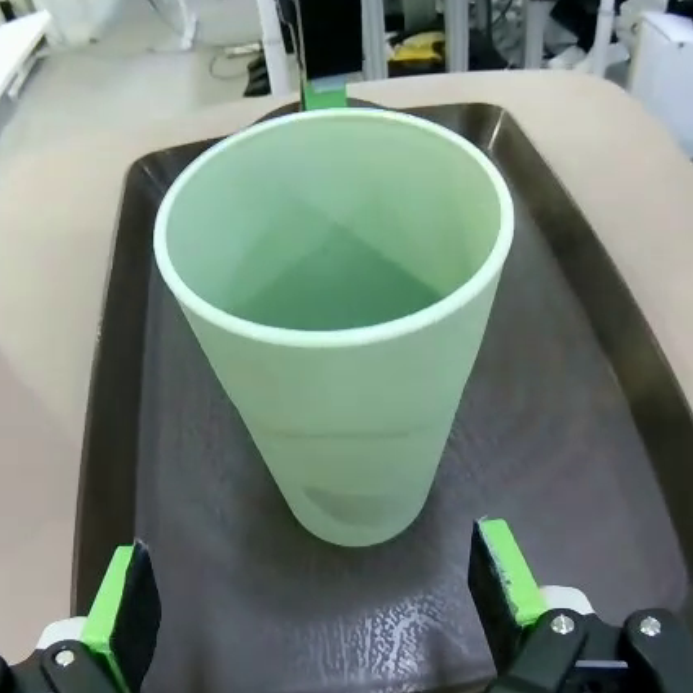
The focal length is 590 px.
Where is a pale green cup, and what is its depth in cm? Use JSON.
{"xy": [335, 240], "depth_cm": 19.8}
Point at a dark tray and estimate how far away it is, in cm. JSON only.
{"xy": [578, 447], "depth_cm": 25.6}
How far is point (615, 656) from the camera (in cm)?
8.1
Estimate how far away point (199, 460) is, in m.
0.283
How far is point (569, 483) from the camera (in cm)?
24.6
